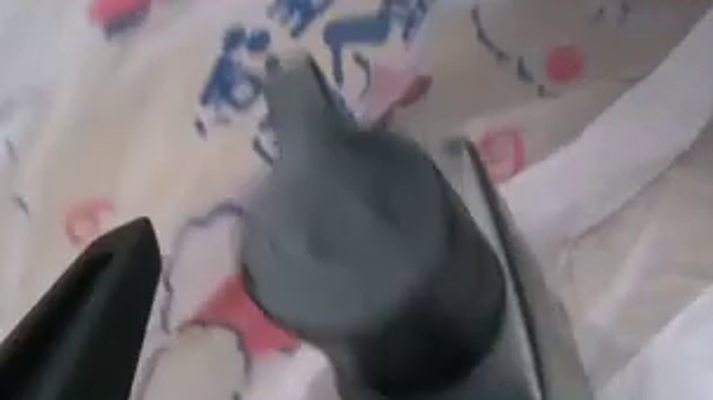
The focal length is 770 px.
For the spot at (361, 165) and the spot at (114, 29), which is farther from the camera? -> spot at (114, 29)
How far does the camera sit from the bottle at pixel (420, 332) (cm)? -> 10.5
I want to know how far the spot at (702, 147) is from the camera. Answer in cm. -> 21.4
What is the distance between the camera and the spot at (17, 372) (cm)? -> 8.8
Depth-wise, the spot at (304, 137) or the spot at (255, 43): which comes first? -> spot at (304, 137)
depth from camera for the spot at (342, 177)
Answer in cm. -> 10.1
